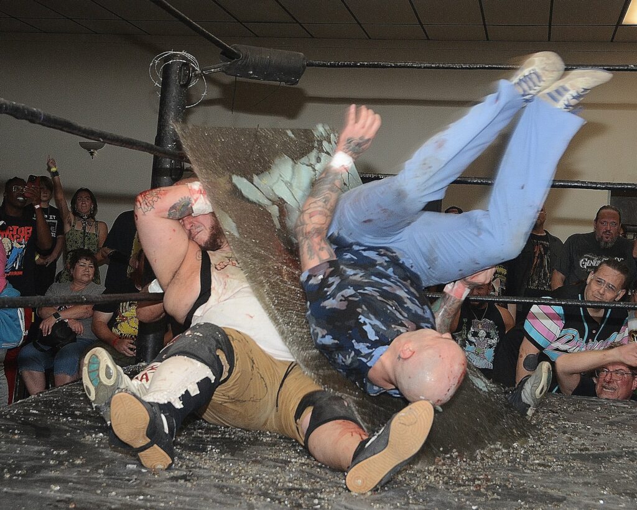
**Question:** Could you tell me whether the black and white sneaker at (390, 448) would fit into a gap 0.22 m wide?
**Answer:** yes

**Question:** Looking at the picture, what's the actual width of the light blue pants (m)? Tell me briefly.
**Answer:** Close to 0.44 m.

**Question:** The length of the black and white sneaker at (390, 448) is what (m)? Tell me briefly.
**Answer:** Best guess, 0.30 m.

